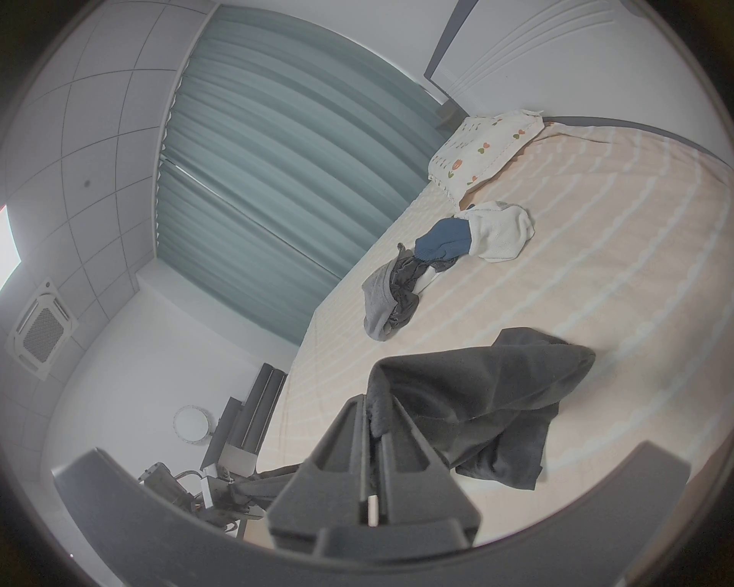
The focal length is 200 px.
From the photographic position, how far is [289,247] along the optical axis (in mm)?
1860

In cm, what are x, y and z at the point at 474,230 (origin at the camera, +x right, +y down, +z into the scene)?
(20.7, -12.1, 34.1)

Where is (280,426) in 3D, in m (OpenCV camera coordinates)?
(-0.465, 0.720, 0.905)

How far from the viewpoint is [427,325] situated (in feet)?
1.520

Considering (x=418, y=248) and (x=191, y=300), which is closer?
(x=418, y=248)

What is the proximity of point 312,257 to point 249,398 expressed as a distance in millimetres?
1995

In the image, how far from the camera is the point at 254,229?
1.763 meters

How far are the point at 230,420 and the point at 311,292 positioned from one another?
6.181 ft

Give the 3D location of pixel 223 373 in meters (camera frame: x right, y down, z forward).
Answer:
(-2.057, 1.142, 2.346)

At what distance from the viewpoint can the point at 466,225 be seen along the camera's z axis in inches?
14.70

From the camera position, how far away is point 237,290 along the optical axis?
2367 mm

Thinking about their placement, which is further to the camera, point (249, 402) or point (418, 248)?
point (249, 402)

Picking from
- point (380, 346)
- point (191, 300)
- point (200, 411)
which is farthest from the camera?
point (191, 300)

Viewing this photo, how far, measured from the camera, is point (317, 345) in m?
1.183

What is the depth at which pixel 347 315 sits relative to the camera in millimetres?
1010

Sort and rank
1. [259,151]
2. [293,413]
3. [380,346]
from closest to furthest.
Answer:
[380,346] → [293,413] → [259,151]

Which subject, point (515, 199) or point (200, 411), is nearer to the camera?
point (515, 199)

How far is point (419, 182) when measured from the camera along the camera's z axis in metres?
1.360

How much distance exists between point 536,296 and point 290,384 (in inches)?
53.48

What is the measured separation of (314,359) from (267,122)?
69.93 inches

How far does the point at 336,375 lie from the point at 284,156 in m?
1.627

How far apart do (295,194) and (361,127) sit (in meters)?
0.757

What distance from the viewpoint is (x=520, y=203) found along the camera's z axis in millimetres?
379
